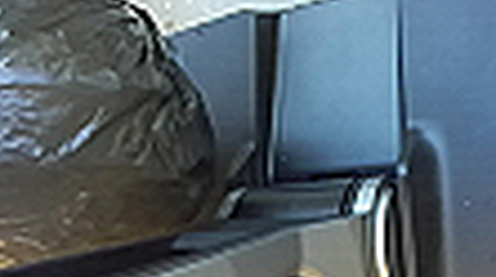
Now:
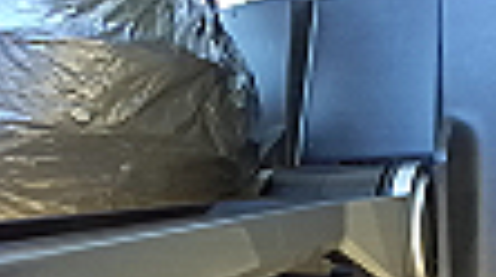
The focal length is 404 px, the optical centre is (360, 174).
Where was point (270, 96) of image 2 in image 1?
[234, 118]
